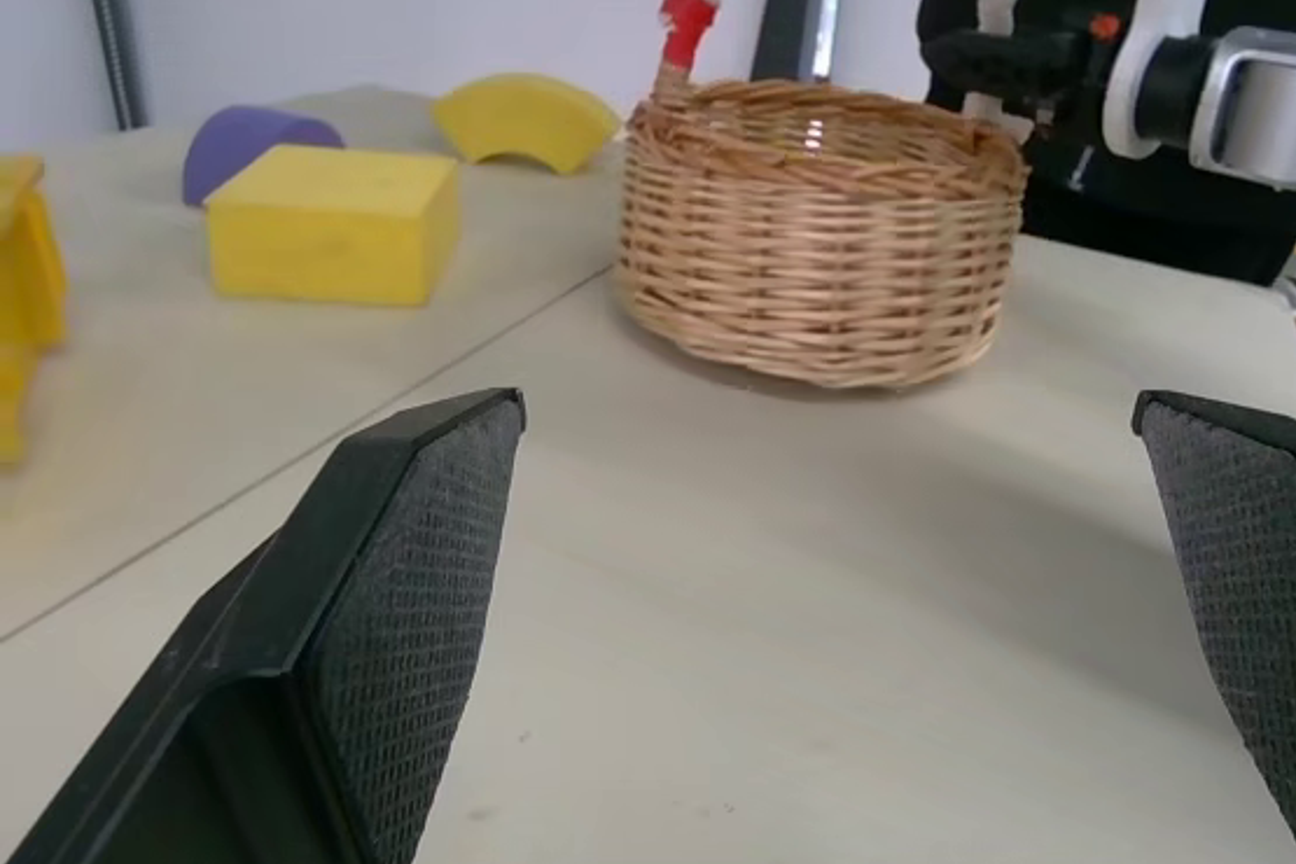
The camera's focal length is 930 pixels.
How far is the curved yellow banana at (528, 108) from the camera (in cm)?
69.2
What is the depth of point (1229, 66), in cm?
38.0
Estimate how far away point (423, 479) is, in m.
0.08
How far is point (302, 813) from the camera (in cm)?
6.2
